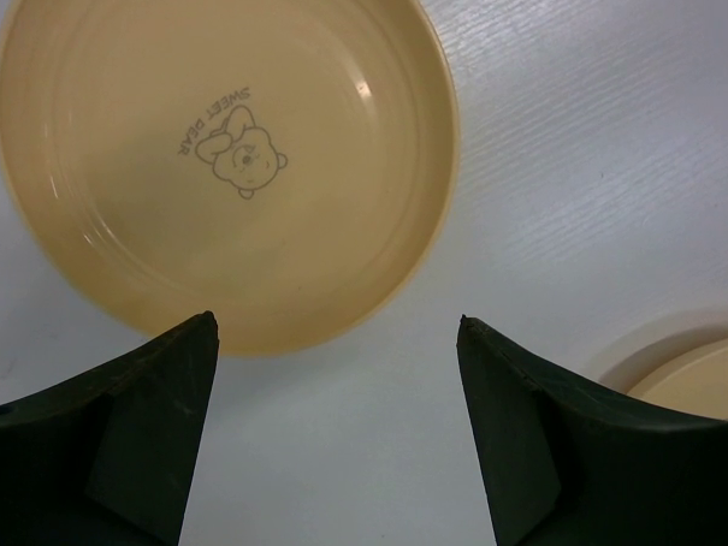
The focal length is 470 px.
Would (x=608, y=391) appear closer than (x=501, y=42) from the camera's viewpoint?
Yes

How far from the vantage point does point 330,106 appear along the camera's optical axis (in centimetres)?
22.1

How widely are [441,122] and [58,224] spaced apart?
0.595 ft

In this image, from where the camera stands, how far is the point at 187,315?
0.238 metres

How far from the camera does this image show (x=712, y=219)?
0.258 m

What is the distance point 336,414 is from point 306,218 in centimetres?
12.0

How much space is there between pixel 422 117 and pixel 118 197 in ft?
0.490

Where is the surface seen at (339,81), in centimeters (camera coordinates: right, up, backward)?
(-1.1, 8.9, -21.7)

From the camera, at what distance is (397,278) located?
234mm

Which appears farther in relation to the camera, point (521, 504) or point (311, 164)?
point (311, 164)

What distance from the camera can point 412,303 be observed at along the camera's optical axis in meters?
0.260

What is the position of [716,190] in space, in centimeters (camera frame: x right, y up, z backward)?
(19.1, 4.5, -25.3)

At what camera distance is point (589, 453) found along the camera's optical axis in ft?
0.222

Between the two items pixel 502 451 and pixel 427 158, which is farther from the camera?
pixel 427 158

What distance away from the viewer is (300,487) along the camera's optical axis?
0.970 ft

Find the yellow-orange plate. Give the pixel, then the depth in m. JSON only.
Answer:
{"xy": [226, 161], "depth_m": 0.225}

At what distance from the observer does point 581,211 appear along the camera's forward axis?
9.87 inches

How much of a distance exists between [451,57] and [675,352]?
221 millimetres
